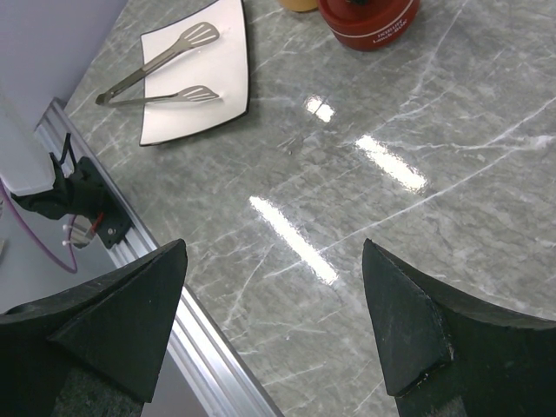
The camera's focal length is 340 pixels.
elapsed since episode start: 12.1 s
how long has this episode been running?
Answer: 12.1 s
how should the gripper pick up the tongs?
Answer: Close gently across the narrow arms near the joined end and lift straight up so the plate doesn't get dragged.
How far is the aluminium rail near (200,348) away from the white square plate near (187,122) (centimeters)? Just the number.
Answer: 34.9
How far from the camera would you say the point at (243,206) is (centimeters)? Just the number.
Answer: 49.6
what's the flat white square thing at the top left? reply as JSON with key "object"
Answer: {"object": "plate"}
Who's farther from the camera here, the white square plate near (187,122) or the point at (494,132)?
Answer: white square plate near (187,122)
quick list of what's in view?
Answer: Metal tongs, a white square plate, part of a red container, a grey marbled tabletop, a metal rail, some cabling and two black gripper fingers.
